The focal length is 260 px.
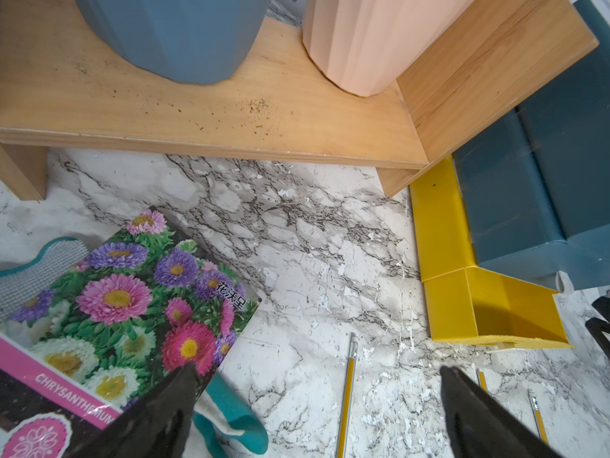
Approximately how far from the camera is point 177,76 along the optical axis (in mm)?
176

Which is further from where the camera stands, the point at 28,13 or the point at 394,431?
the point at 394,431

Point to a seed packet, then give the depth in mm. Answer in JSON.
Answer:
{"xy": [105, 302], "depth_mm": 168}

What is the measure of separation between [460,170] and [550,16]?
13.9 cm

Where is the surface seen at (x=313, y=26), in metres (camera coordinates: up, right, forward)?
(0.172, 0.008, 0.237)

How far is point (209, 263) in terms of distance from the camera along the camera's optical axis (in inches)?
8.20

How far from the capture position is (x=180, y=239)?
8.11 inches

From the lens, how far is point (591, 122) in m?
0.20

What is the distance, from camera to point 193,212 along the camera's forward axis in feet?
0.76

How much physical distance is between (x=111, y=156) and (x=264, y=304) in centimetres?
17.3

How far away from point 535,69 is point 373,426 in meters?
0.32

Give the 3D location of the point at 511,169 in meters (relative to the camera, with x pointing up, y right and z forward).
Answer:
(0.055, 0.205, 0.246)

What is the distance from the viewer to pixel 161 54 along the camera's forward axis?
0.16 m

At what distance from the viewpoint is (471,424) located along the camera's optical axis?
0.233ft

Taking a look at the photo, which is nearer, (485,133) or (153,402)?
(153,402)

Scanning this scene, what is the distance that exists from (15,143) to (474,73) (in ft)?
1.13

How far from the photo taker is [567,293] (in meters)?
0.25

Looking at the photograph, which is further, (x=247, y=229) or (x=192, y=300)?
(x=247, y=229)
